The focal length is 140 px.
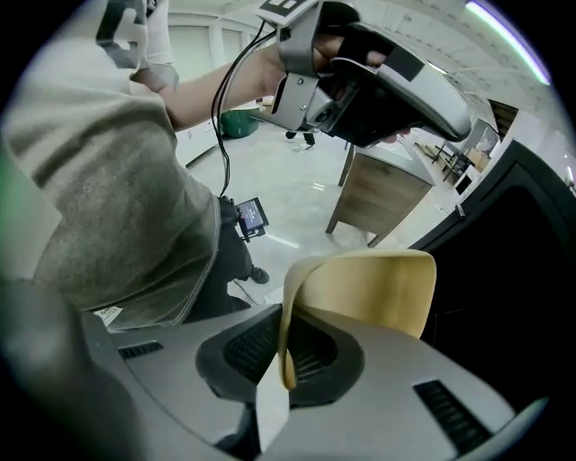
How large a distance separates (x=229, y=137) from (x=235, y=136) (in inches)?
8.03

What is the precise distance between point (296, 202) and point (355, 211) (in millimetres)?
665

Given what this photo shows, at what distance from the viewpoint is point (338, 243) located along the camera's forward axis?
1154 mm

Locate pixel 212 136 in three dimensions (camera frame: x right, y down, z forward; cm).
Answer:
(-126.2, -172.8, 191.0)

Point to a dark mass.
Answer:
(517, 260)

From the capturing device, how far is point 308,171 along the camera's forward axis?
1.71m

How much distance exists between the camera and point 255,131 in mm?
2611

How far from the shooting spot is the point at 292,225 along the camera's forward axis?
1.26 meters

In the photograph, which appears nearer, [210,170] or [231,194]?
[231,194]

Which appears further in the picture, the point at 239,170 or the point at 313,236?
the point at 239,170

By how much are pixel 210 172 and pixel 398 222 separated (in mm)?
2300

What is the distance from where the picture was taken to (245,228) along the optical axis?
433 millimetres

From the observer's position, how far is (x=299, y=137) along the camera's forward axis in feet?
7.71

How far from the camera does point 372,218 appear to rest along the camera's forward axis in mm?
883

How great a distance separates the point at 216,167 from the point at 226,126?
1.28 m

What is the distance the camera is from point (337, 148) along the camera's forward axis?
2.11 metres

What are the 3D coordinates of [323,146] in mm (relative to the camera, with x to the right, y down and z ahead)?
(679, -1587, 2132)

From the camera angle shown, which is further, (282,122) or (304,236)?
(304,236)
